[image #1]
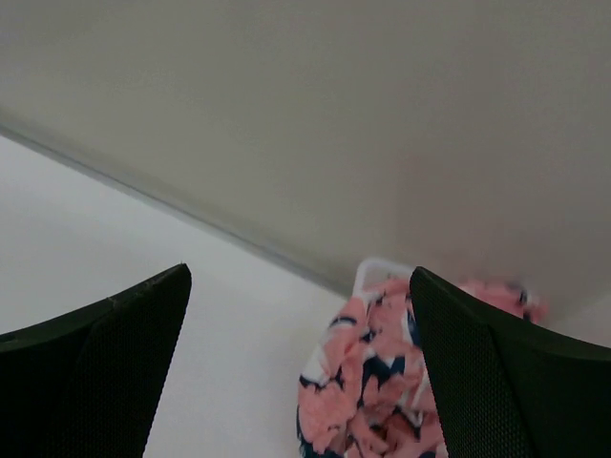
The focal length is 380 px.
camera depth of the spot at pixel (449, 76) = 0.34 m.
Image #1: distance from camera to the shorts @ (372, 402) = 0.37 m.
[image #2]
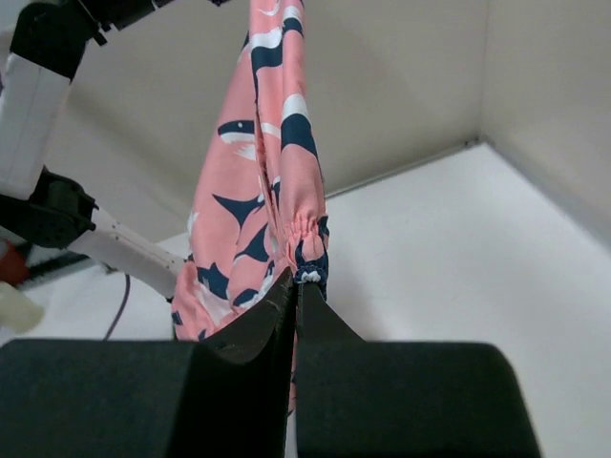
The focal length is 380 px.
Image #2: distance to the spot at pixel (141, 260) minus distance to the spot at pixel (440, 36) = -0.20 m.
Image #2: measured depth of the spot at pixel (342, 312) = 0.72 m.
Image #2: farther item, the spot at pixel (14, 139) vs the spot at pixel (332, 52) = The spot at pixel (332, 52).
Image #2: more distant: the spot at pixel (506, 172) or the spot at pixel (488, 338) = The spot at pixel (506, 172).
